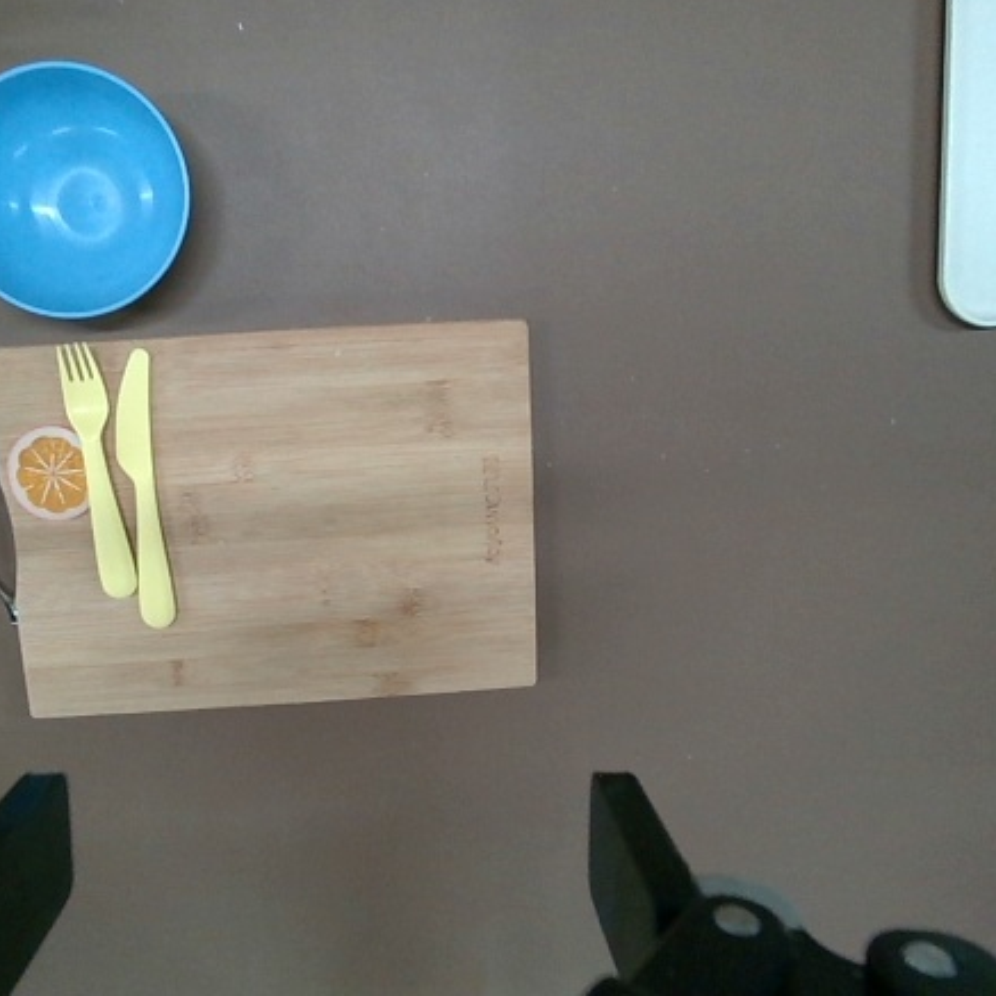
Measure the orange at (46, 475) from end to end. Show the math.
True span ~ 5.6 cm
Opposite edges: (46, 427), (46, 518)
Span in the image = 518 - 427 = 91 px
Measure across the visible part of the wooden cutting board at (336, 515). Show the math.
True span ~ 32.3 cm
Opposite edges: (11, 532), (532, 505)
Span in the image = sqrt((532 - 11)**2 + (532 - 505)**2) = 522 px
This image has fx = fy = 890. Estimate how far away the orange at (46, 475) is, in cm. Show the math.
Depth = focal length * true span / span in the image = 890 * 5.6 / 91 = 54.8 cm
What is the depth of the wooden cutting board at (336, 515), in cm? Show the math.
Depth = focal length * true span / span in the image = 890 * 32.3 / 522 = 55.1 cm
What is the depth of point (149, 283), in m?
0.497
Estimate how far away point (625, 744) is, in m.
0.599
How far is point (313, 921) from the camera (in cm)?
60.9
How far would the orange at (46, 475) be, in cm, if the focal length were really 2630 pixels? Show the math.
Depth = focal length * true span / span in the image = 2630 * 5.6 / 91 = 161.8 cm
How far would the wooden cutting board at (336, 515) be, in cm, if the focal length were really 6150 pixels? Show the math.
Depth = focal length * true span / span in the image = 6150 * 32.3 / 522 = 380.5 cm
